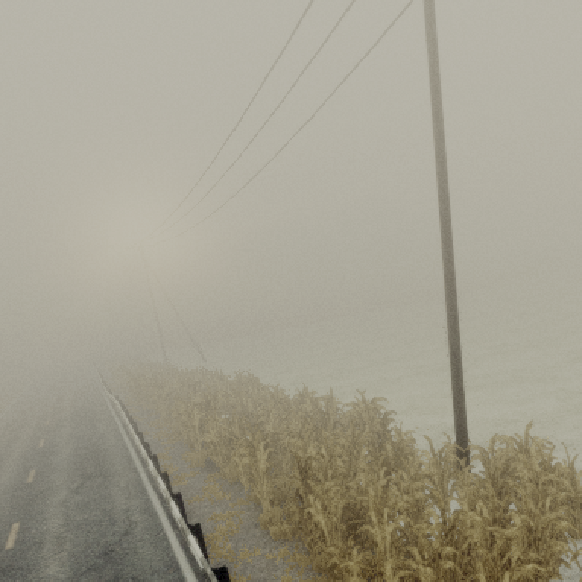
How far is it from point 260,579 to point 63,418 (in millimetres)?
24170

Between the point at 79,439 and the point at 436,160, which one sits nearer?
the point at 436,160

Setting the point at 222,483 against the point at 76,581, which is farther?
the point at 222,483

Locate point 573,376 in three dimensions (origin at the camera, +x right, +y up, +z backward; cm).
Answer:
(1190, -373, -2011)

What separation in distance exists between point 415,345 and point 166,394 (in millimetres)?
19885

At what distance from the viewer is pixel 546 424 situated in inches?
585

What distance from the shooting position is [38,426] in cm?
2745

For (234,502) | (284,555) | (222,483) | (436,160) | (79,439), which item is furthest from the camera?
(79,439)

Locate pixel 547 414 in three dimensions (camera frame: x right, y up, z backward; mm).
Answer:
(8636, -4239, -15858)

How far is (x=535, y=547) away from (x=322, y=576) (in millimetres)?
3480

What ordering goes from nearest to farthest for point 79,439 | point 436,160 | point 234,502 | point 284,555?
point 284,555 → point 436,160 → point 234,502 → point 79,439

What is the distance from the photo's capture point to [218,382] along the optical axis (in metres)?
26.2

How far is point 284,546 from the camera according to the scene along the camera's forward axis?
9.42m

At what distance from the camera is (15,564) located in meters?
10.2

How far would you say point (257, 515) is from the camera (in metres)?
11.1

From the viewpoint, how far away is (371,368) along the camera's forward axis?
3072 centimetres

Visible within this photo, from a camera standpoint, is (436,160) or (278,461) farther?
(278,461)

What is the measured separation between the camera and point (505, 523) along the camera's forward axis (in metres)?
6.41

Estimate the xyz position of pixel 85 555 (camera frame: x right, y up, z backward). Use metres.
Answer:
(-4.63, -5.98, -10.13)
